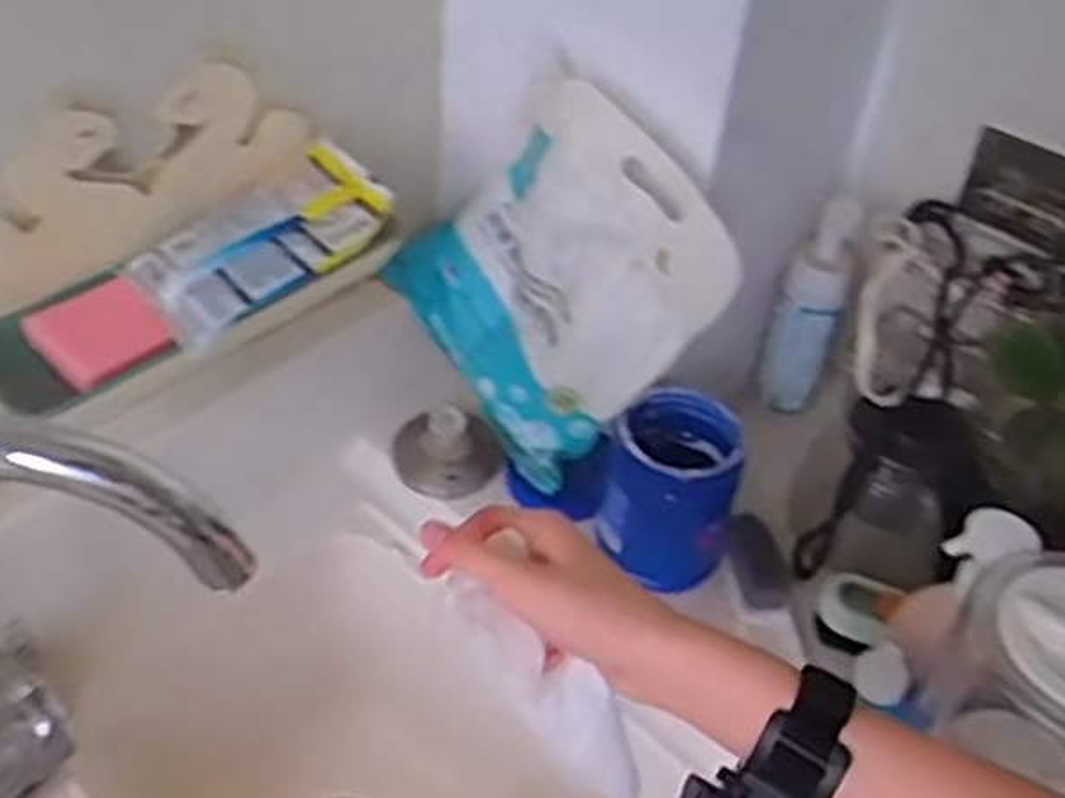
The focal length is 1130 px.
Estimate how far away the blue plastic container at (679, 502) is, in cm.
78.6
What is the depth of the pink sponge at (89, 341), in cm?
63.8
